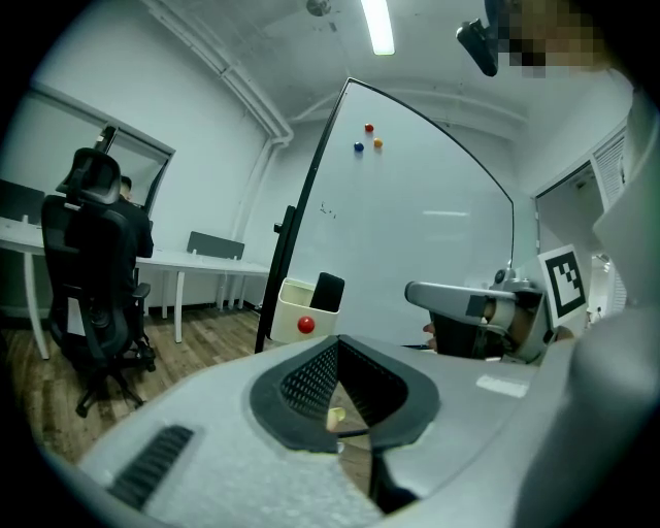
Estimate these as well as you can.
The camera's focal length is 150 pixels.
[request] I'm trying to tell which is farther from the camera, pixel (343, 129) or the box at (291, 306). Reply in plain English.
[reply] For pixel (343, 129) versus the box at (291, 306), the deeper object is pixel (343, 129).
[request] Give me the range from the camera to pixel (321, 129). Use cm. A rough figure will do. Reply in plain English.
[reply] Pixel (321, 129) has a depth from the camera of 201 cm.
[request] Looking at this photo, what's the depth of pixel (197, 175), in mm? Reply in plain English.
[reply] In camera coordinates, pixel (197, 175) has a depth of 1334 mm.
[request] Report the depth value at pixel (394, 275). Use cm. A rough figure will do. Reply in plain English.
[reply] From the viewpoint of this photo, pixel (394, 275) is 42 cm away.
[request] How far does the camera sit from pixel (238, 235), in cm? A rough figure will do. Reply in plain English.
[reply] Pixel (238, 235) has a depth from the camera of 213 cm.
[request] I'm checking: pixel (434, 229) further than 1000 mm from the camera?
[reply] No
